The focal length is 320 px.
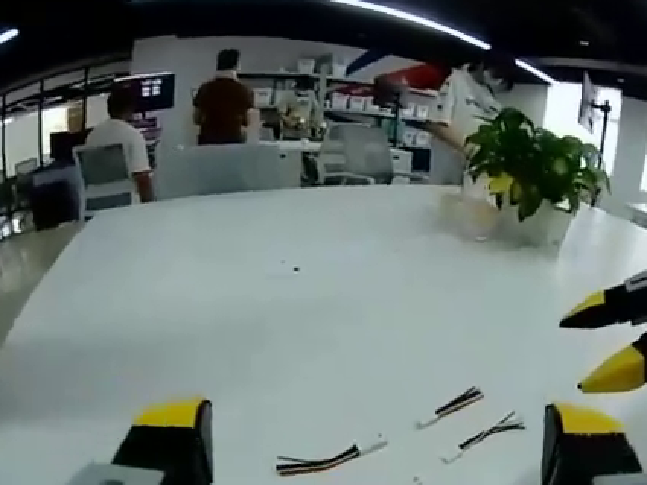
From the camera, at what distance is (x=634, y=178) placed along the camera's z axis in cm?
332.2

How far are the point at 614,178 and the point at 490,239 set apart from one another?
5.476 metres

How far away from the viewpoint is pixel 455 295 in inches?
17.85

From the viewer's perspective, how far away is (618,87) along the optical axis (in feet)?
10.840

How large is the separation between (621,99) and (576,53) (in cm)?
120.5

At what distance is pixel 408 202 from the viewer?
3.261 feet

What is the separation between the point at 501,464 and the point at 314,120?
493.6 cm

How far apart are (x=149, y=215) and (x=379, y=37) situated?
6.019m

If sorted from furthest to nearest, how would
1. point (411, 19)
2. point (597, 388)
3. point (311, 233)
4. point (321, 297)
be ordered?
point (411, 19), point (311, 233), point (321, 297), point (597, 388)

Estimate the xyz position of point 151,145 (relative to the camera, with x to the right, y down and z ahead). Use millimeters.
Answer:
(-1773, -974, 2807)

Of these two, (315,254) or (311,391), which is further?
(315,254)

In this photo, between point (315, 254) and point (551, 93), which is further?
point (551, 93)

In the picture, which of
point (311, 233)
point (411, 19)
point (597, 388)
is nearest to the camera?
point (597, 388)

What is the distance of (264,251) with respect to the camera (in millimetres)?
593

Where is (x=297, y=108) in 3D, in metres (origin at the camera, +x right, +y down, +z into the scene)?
(-0.449, -2.007, 4.553)

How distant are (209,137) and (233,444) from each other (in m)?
2.439

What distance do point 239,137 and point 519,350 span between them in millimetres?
2421

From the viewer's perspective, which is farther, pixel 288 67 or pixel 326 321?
pixel 288 67

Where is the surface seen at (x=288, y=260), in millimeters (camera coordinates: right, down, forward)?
(-62, 31, 558)

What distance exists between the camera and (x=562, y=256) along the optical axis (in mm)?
620

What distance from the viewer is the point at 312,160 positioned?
308.4cm

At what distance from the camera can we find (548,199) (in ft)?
2.004

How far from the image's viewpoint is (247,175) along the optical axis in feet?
3.491
